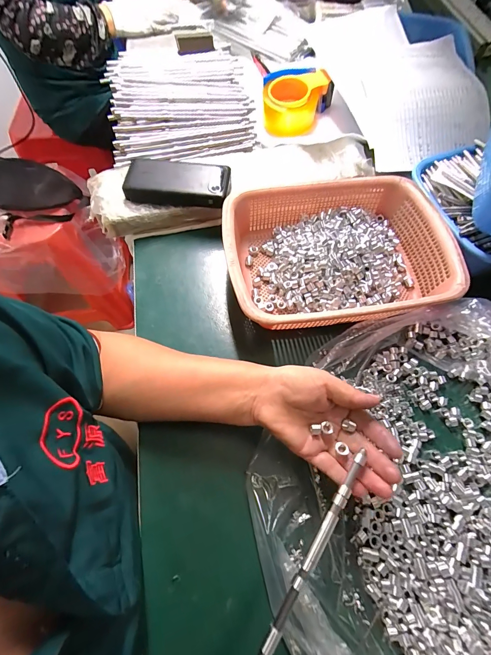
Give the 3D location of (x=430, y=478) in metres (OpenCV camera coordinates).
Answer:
(0.206, 0.169, 0.343)

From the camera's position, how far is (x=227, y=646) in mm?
286

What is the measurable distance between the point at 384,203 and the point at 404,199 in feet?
0.094

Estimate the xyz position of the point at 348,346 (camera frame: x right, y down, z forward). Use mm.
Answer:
(134, 25, 399)

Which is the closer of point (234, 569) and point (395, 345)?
point (234, 569)

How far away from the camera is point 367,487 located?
286 mm

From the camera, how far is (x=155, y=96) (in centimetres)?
52.8

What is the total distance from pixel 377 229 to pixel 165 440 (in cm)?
42.4

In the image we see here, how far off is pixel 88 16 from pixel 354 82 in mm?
586

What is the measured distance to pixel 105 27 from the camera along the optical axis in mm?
682

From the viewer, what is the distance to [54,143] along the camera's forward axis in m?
0.939

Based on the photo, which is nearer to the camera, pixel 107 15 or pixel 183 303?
pixel 183 303

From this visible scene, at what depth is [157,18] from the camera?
70.4 centimetres

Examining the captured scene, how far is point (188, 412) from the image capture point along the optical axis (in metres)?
0.322

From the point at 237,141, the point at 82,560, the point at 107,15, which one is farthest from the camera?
the point at 107,15

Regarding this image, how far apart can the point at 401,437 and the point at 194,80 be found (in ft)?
2.209

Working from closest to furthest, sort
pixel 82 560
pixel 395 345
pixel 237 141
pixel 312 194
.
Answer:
pixel 82 560
pixel 395 345
pixel 312 194
pixel 237 141

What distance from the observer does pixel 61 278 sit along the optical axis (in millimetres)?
909

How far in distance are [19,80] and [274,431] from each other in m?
1.093

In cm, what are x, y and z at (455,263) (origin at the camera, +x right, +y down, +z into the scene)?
(26.5, -8.0, 38.7)

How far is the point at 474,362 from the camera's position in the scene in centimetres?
39.4

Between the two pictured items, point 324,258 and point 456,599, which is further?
point 324,258

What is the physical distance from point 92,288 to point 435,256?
92.4 centimetres
